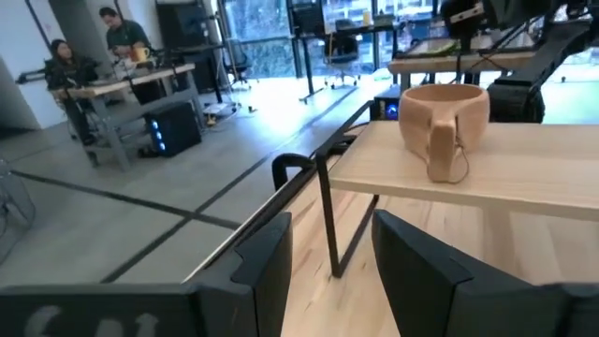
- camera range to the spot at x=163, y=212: 217.6 cm.
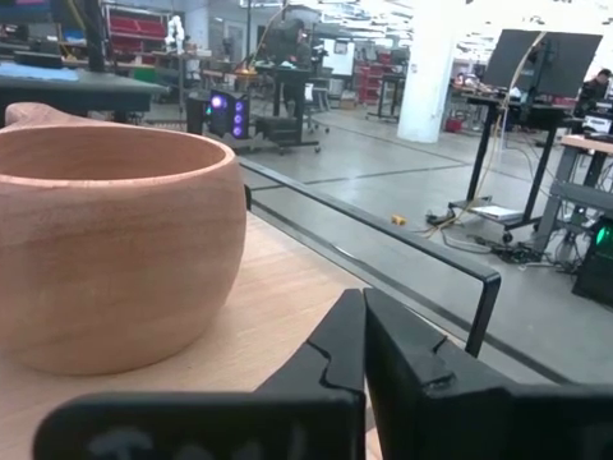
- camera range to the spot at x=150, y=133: 17.5 cm.
